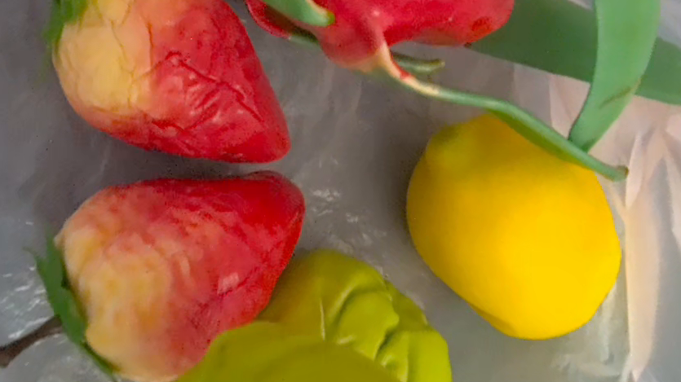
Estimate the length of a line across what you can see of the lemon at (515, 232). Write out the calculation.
Actual size ≈ 7.3 cm
Edges: (413, 175), (612, 288)
Apparent size = √((612 - 413)² + (288 - 175)²) = 229 px
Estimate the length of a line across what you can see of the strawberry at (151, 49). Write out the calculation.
Actual size ≈ 4.6 cm
Edges: (69, 101), (225, 4)
Apparent size = √((225 - 69)² + (101 - 4)²) = 184 px
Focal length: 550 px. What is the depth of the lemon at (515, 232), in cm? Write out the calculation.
Depth = focal length · actual size / apparent size = 550 · 7.3 / 229 = 17.5 cm
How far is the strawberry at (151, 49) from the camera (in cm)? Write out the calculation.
Depth = focal length · actual size / apparent size = 550 · 4.6 / 184 = 13.8 cm
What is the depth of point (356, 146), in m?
0.20
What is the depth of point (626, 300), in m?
0.19
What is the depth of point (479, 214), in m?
0.17
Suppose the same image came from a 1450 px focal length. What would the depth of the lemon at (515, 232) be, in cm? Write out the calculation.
Depth = focal length · actual size / apparent size = 1450 · 7.3 / 229 = 46.2 cm
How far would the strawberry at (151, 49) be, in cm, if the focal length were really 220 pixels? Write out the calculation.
Depth = focal length · actual size / apparent size = 220 · 4.6 / 184 = 5.5 cm
